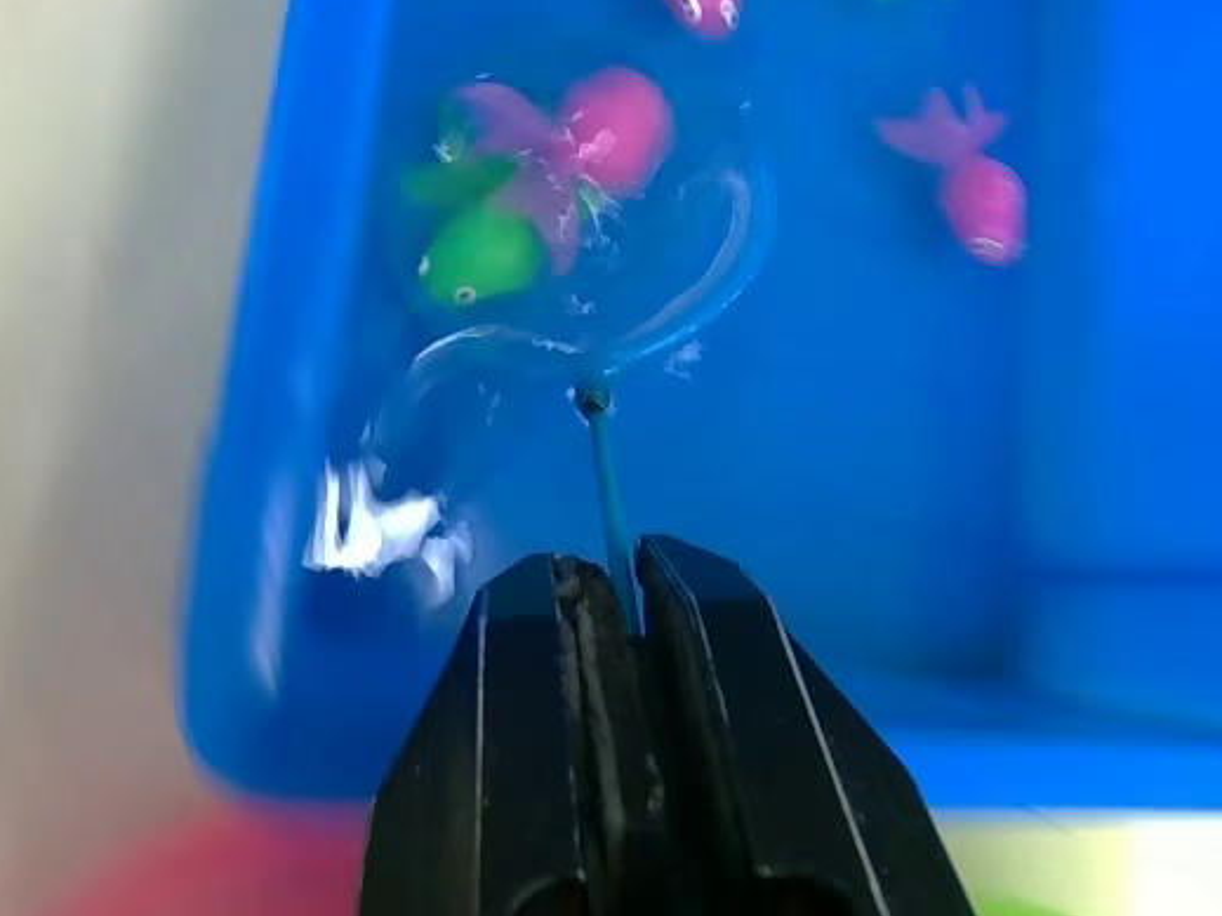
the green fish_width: 2.0 cm
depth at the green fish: 15.3 cm
